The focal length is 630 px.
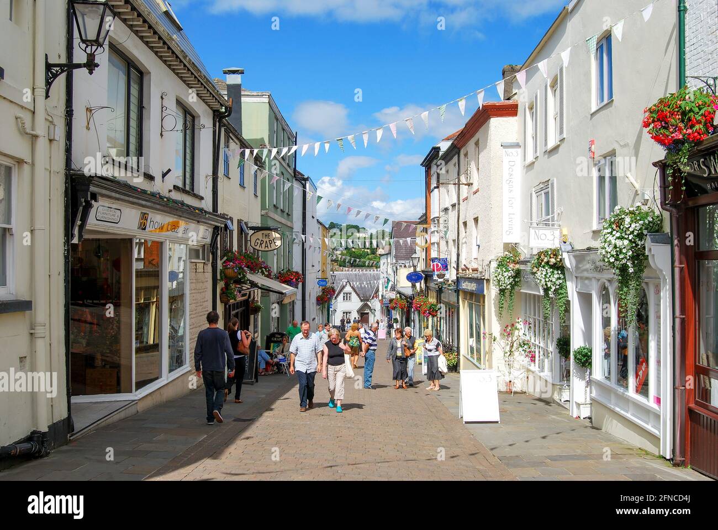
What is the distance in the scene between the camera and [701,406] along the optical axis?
7.55 m

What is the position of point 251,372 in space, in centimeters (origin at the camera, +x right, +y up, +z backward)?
(-285, -284, -1655)

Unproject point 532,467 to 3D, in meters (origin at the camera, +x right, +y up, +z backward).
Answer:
(2.20, -2.56, -7.94)

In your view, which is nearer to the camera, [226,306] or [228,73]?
[226,306]

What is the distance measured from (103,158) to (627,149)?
26.2 feet

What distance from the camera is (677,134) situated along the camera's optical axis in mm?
7012

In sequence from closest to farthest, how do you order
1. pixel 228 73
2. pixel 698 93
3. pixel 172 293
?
pixel 698 93 → pixel 172 293 → pixel 228 73

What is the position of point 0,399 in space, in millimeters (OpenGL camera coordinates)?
(-3663, -1379, -6398)

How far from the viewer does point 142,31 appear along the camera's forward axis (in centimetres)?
1068

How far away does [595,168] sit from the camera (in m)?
11.4

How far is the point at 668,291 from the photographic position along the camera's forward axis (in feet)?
26.9

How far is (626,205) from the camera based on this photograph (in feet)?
32.3

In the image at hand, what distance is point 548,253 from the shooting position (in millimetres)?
13016

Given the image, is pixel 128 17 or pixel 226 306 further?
pixel 226 306

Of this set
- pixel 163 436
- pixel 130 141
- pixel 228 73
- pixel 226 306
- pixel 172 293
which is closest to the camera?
pixel 163 436

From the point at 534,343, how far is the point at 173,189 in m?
9.86

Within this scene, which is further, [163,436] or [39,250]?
[163,436]

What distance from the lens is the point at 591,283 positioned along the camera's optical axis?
38.1 ft

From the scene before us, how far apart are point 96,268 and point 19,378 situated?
3.44m

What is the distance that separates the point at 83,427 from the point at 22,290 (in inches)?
92.6

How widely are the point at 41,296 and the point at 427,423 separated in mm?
7055
